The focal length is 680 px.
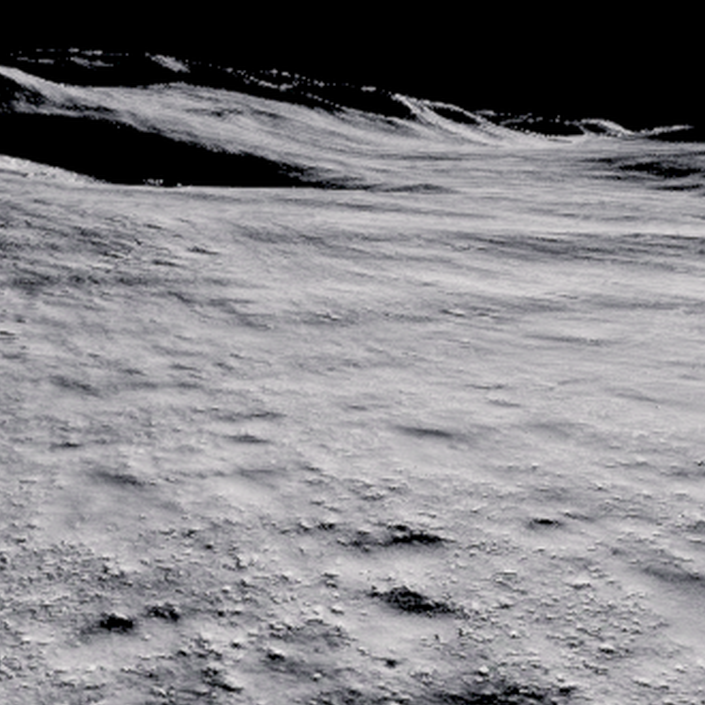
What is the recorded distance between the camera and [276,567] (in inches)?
228

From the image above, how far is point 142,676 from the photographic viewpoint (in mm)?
4382

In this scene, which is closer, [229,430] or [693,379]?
[229,430]

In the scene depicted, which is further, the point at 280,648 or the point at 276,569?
the point at 276,569

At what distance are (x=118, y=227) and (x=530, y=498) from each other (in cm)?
2641

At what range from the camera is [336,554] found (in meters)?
6.03

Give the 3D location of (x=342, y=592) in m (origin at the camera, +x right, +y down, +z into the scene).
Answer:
(-0.09, 1.97, 5.42)

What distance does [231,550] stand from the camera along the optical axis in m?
6.07

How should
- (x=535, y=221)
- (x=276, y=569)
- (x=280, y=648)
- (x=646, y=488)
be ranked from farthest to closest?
(x=535, y=221), (x=646, y=488), (x=276, y=569), (x=280, y=648)

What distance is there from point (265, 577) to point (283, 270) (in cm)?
1943

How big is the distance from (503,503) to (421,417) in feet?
9.47

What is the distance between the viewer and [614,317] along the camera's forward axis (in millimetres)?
19247

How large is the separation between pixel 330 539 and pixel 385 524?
2.06 feet

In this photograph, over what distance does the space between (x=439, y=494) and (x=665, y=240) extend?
38.1m

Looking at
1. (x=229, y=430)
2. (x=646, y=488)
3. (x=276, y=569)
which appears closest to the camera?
(x=276, y=569)

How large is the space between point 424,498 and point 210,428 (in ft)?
11.4

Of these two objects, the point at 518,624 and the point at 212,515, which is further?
the point at 212,515

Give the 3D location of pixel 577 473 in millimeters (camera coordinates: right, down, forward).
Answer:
(2578, 1424, 8014)

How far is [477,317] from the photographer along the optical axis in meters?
18.6

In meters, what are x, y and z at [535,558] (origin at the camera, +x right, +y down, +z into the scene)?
(1.60, 1.84, 6.04)

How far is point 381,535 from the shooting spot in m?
6.41

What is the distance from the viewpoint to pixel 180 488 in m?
7.34

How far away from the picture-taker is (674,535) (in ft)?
21.5
